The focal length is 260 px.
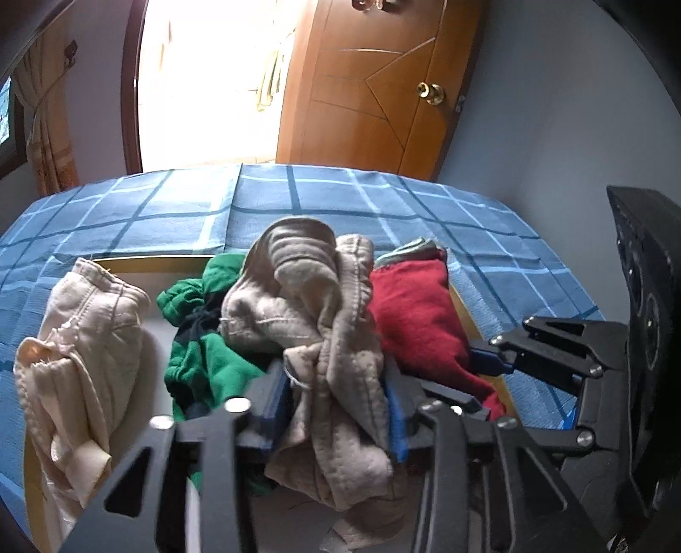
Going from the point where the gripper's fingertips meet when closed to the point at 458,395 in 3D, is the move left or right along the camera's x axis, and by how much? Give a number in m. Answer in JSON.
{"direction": "right", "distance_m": 0.055}

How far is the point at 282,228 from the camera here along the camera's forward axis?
11.2 cm

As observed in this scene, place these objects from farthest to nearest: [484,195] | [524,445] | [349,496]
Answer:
[484,195], [349,496], [524,445]

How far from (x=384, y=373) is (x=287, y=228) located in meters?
0.074

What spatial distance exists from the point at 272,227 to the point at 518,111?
73.9 cm

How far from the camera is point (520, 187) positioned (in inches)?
20.48

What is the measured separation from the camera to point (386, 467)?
7.6 centimetres

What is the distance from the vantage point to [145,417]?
0.360 feet

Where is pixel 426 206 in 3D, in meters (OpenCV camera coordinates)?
(0.150, -0.136, 0.386)

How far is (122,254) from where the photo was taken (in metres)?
0.192

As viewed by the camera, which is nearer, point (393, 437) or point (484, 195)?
point (393, 437)

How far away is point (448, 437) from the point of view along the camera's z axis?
0.061 meters

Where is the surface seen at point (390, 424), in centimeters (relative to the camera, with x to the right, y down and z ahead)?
(2.0, 4.7, 8.1)

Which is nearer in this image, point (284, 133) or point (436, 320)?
point (436, 320)

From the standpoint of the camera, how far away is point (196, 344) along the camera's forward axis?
10.8cm

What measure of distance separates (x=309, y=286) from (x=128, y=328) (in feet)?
0.368

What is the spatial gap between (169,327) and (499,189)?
2.542ft

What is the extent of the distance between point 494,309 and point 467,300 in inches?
1.33

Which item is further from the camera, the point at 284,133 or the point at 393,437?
the point at 284,133

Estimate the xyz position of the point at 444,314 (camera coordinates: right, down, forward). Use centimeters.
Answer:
(6.1, 1.3, 13.4)

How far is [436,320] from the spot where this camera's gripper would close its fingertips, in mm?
58

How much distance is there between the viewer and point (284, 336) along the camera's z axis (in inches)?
3.91

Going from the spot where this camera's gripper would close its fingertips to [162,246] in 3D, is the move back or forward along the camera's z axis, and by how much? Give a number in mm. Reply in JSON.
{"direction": "forward", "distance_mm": 80}

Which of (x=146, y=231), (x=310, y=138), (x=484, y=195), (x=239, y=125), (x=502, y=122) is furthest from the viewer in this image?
(x=239, y=125)

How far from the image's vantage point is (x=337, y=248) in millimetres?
128

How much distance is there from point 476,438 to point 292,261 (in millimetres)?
93

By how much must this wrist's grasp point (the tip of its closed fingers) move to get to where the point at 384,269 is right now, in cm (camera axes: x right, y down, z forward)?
(3.4, -4.9, 3.9)
